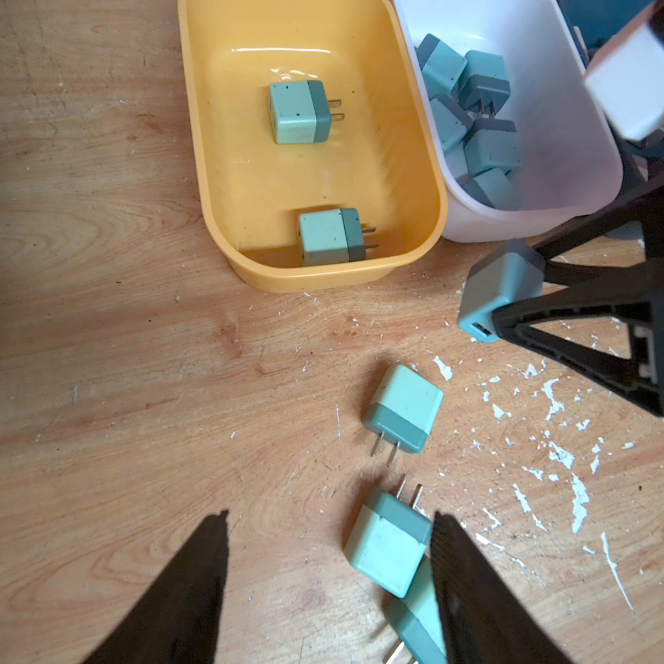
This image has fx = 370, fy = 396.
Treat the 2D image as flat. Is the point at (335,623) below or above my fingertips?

Below.

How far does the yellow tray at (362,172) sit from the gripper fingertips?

0.289m.

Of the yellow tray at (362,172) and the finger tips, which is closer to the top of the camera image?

The yellow tray at (362,172).

